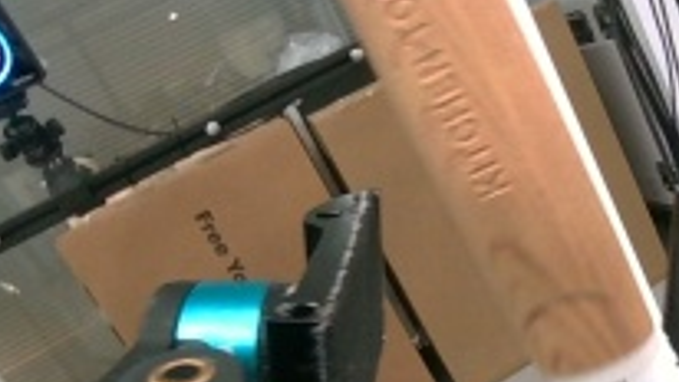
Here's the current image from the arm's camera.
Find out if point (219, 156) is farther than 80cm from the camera yes
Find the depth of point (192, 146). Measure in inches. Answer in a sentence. The distance from the camera to point (192, 146) is 44.8in.
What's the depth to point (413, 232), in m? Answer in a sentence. Relative to the camera, point (413, 232) sits at a depth of 1.943m.
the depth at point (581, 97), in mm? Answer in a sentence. Seen from the camera, point (581, 97) lies at a depth of 1990mm.
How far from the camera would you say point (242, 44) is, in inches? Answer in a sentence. In camera coordinates, point (242, 44) has a depth of 103.9in.
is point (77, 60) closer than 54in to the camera no
